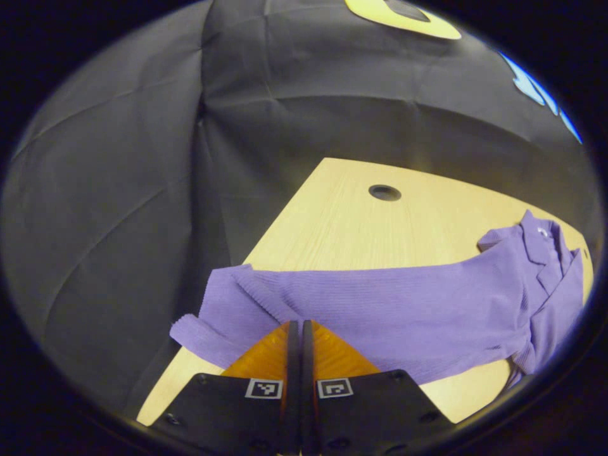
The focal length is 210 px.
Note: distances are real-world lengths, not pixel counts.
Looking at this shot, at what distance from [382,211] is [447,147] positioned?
28.0 cm

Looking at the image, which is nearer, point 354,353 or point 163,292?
point 354,353

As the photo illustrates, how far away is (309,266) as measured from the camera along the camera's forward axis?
21.9 cm

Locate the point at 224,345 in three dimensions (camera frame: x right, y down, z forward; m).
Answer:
(-0.064, 0.107, 0.128)

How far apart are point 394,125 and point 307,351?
1.589 ft

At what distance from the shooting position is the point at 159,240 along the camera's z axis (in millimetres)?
497

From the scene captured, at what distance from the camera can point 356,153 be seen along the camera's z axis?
455 millimetres

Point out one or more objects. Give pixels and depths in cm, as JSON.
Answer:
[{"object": "wooden worktop", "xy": [350, 228], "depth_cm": 27.4}, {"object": "purple garment", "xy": [401, 316], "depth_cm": 15.4}]

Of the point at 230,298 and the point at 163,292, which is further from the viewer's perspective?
the point at 163,292

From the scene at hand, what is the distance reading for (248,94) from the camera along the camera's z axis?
1.459ft

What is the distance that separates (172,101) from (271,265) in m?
0.64

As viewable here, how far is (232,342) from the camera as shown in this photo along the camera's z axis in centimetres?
13.2

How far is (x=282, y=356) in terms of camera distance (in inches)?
3.52

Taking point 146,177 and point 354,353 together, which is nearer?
point 354,353

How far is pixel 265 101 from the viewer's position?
447 millimetres

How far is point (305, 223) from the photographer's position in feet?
0.93

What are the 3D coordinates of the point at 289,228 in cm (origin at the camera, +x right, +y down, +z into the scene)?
(-1.9, 0.0, 27.5)

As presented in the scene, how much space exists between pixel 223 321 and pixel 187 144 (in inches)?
24.43
